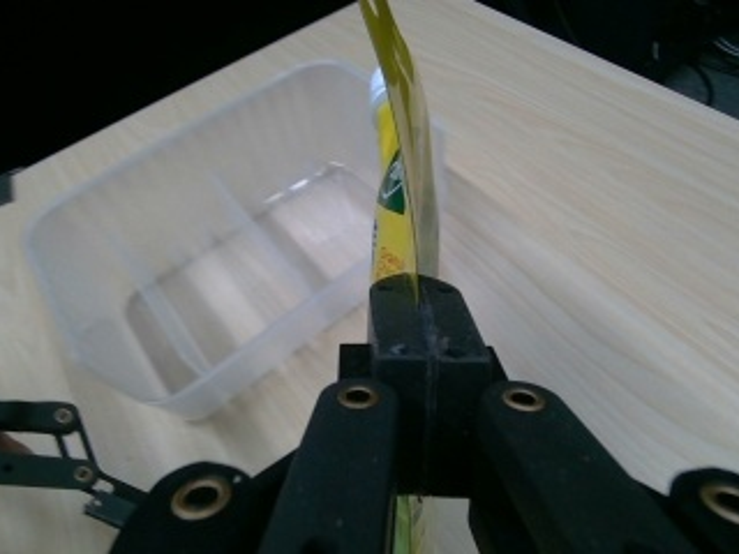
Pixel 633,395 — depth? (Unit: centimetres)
It's 28.4 cm away.

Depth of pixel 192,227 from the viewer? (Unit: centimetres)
37.2 cm from the camera.

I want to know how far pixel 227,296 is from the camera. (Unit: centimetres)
Roughly 35.9 cm.

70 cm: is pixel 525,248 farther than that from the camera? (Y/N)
N.

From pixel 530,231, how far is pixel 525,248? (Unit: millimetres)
Close to 15 mm.

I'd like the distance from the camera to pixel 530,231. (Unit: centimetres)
Close to 36.0 cm.

